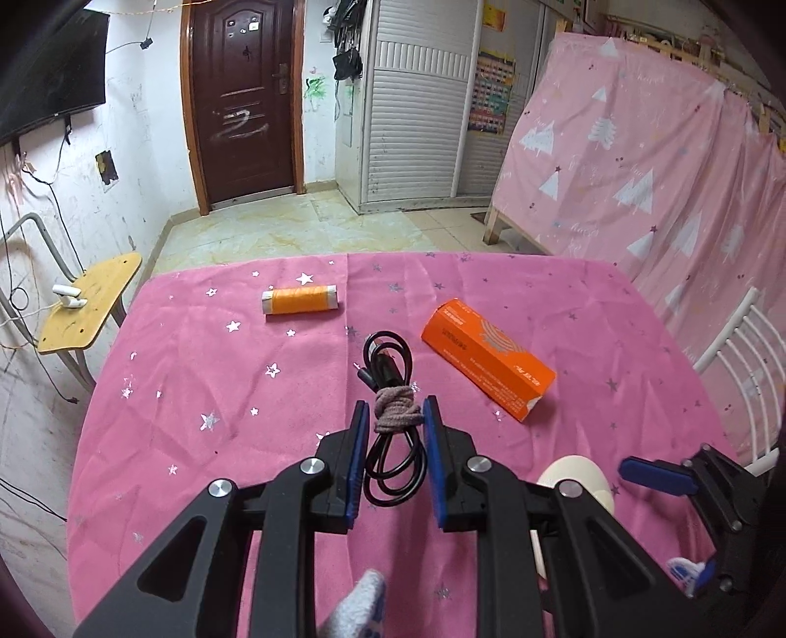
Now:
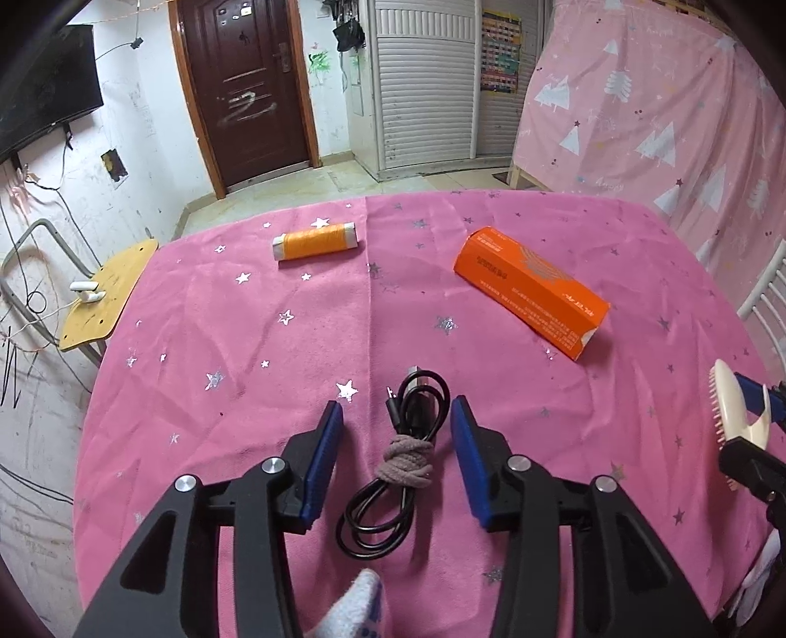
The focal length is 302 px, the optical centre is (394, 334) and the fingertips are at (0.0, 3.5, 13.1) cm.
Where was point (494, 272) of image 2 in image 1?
[456, 343]
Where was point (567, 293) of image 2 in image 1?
[518, 364]
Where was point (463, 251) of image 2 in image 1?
[430, 322]
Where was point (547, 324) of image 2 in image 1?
[498, 391]
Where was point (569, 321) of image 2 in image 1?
[517, 389]
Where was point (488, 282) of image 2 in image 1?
[450, 351]
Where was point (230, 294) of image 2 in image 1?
[221, 342]
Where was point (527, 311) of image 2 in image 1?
[482, 379]
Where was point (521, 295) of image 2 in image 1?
[477, 364]
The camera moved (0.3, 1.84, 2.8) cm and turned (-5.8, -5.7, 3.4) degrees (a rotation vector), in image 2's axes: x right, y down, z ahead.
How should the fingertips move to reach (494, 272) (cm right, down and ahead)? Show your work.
Match in image 1: (456, 343)
Lens distortion: too large to triangulate
Depth by eye ≈ 16.2 cm
Right of the camera ≈ 5.7 cm
Down from the camera ≈ -3.5 cm
Offset = (right, down, depth) − fingertips = (5.7, -3.5, 16.2) − (0.0, 3.5, 13.1) = (5.7, -7.0, 3.1) cm
Would closing now pinch that exact spot? no
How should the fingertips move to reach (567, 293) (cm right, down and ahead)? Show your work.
Match in image 1: (518, 364)
Lens distortion: too large to triangulate
Depth by eye ≈ 14.1 cm
Right of the camera ≈ 9.2 cm
Down from the camera ≈ -2.2 cm
Offset = (right, down, depth) − fingertips = (9.2, -2.2, 14.1) − (0.0, 3.5, 13.1) = (9.2, -5.7, 1.0) cm
Would closing now pinch that exact spot? no
